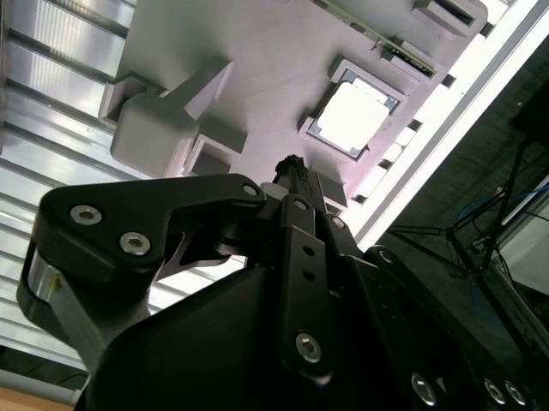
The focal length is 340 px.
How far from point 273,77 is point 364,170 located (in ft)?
0.363

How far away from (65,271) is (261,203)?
0.061 m

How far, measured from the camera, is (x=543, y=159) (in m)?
1.140

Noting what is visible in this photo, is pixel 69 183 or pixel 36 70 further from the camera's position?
pixel 69 183

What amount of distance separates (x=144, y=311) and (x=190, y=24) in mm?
226

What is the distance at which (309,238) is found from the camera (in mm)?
103

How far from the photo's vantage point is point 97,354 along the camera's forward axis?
0.065 meters

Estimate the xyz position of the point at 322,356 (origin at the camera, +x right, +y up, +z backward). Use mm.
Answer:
(9, -30, -65)

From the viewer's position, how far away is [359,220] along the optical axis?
0.327 meters

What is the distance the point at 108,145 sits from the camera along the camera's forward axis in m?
0.298

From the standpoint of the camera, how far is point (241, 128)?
0.278 m

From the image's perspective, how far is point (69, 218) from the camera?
7.2 cm

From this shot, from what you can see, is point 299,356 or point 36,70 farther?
point 36,70

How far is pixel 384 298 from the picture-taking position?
9.0cm

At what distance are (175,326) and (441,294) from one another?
1.664 meters

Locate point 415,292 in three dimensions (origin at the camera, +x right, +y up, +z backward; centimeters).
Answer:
(4.5, -2.9, -10.8)

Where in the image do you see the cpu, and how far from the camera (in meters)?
(352,116), 0.252 meters

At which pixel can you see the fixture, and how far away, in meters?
[258, 51], 0.247 meters

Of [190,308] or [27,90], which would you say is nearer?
[190,308]
